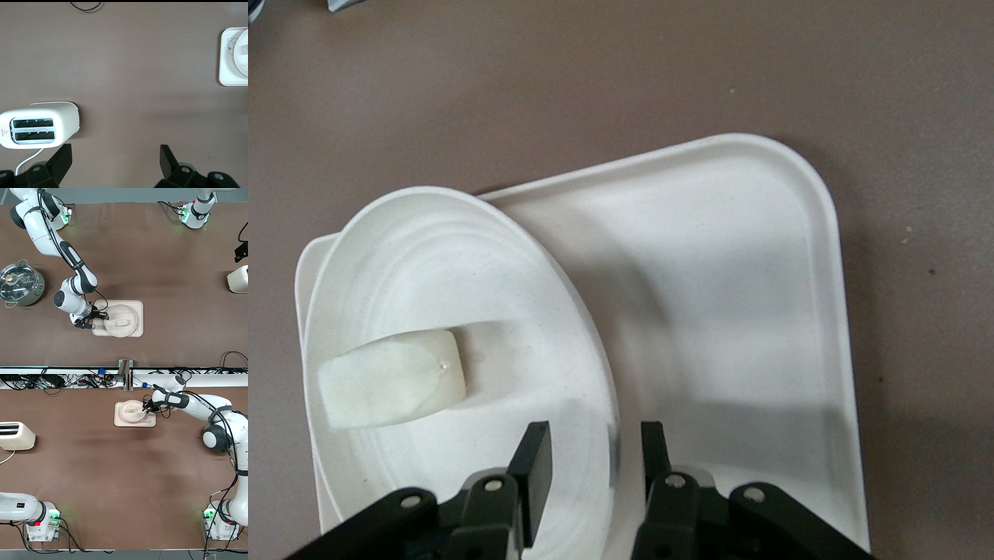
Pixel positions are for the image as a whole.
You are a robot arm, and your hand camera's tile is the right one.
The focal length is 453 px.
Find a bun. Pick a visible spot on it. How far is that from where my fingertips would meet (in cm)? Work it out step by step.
Where the fingertips would meet: at (594, 445), depth ≈ 16.4 cm
Bun: at (392, 378), depth ≈ 18.0 cm
Forward = object depth - fingertip depth = 18.0 - 16.4 = 1.6 cm
Right of the fingertips ≈ -8.2 cm
Down from the fingertips ≈ -2.1 cm
Straight-line distance = sqrt(forward^2 + right^2 + down^2) = sqrt(1.6^2 + (-8.2)^2 + (-2.1)^2) = 8.6 cm
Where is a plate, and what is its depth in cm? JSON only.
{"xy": [424, 270], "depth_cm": 22.8}
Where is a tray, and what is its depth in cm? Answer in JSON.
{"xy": [738, 292], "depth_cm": 15.9}
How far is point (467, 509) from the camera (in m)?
0.106
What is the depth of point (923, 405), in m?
0.137
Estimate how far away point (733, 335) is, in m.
0.161
